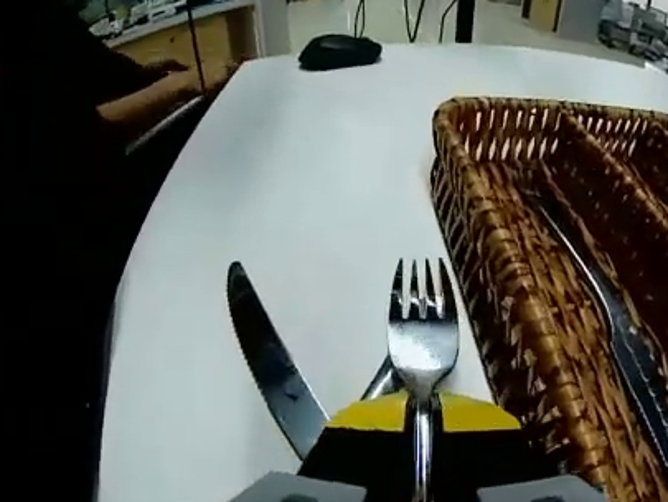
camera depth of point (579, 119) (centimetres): 17
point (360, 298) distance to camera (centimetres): 16
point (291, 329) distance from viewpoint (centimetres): 16
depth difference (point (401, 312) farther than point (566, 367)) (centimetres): 7
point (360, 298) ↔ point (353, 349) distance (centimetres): 3
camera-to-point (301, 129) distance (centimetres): 28
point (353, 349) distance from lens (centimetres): 14
